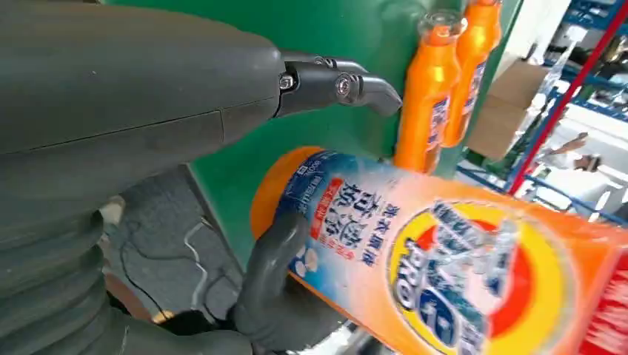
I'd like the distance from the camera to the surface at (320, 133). 400 mm.
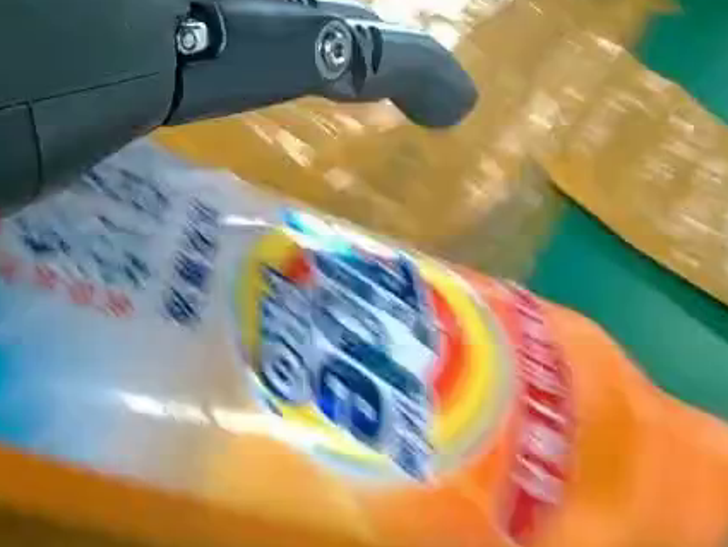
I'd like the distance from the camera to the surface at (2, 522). 180 mm.
